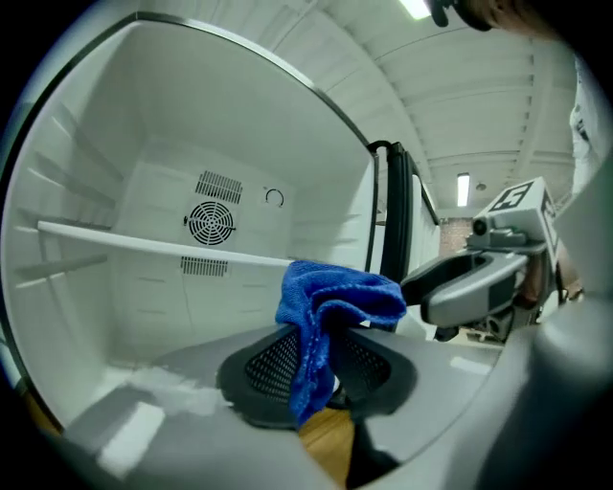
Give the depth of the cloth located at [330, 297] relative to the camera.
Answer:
Around 104 mm.
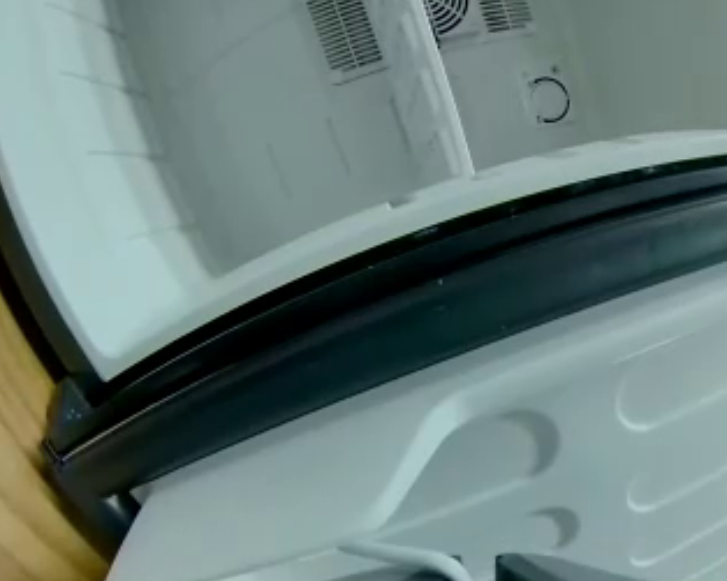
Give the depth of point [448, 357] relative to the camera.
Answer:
Around 115 mm.
